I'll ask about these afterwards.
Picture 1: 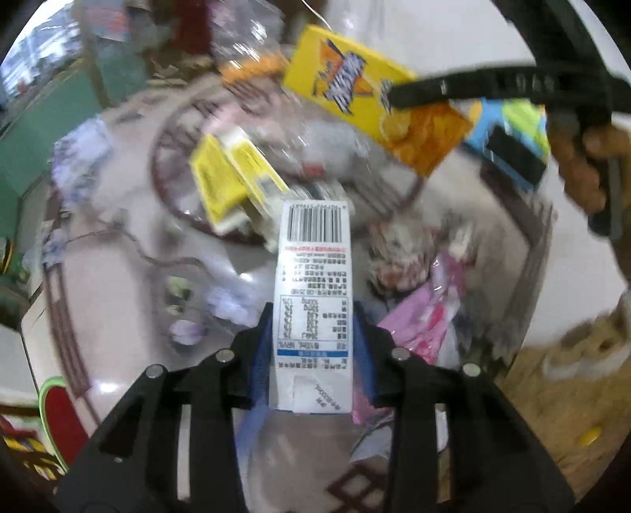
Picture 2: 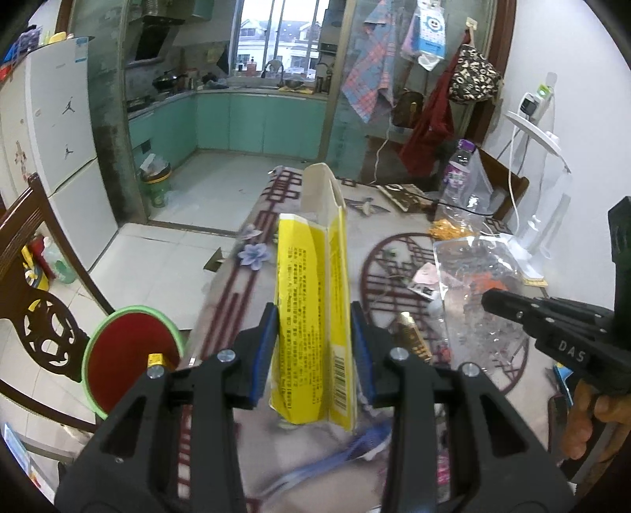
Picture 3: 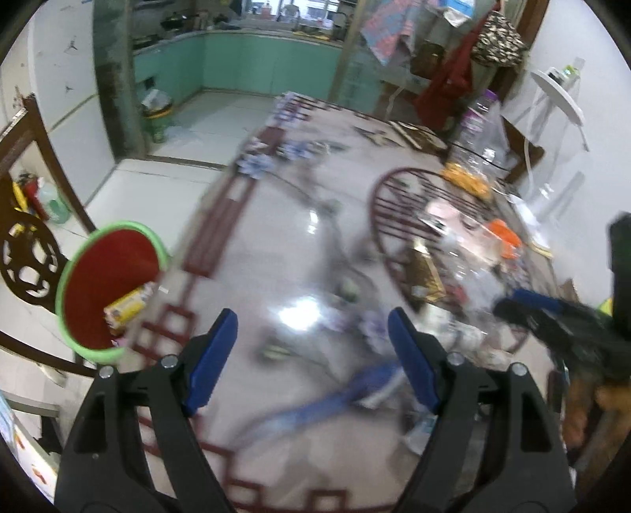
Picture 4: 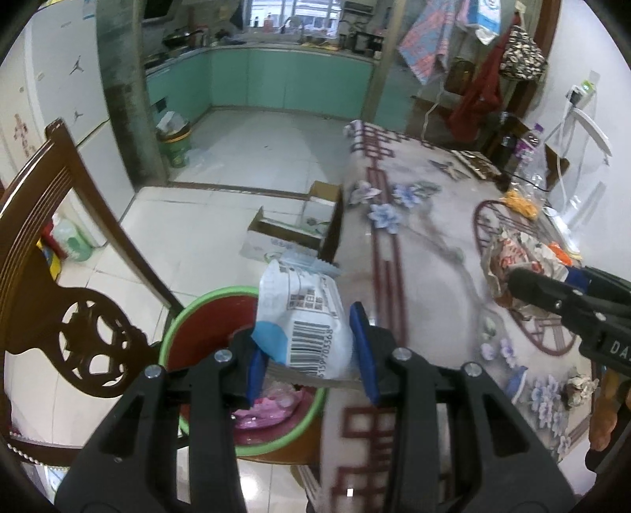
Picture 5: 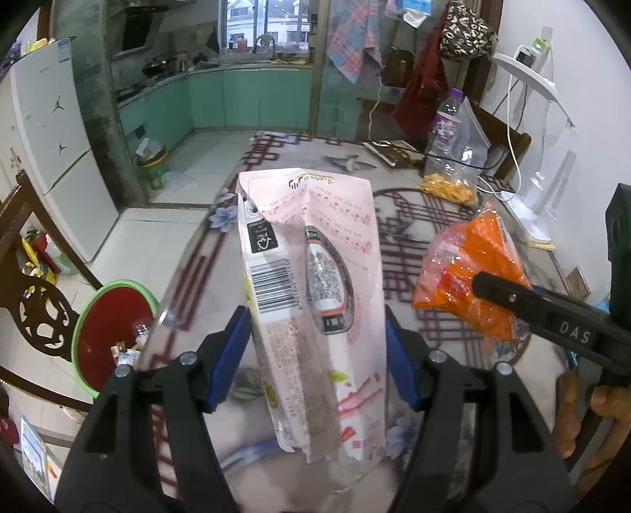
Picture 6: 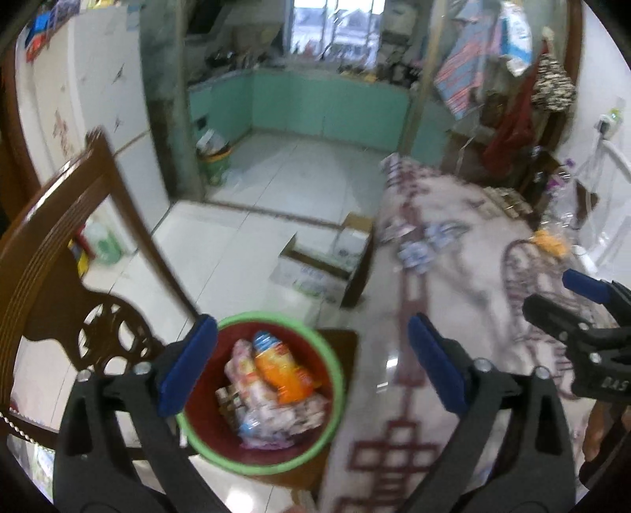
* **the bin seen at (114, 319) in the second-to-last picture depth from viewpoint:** 39.0 centimeters
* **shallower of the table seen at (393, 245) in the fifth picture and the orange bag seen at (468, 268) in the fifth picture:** The orange bag
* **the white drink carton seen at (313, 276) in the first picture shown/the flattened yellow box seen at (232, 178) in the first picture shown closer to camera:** The white drink carton
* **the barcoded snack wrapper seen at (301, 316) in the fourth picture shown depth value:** 8.9 centimeters
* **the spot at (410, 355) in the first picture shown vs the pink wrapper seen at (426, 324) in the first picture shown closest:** The spot at (410, 355) in the first picture shown
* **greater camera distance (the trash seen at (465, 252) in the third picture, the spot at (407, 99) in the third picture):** The spot at (407, 99) in the third picture
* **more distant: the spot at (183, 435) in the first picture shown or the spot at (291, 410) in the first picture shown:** The spot at (183, 435) in the first picture shown
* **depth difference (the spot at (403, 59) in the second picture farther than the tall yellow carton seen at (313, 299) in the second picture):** 65.2 centimeters
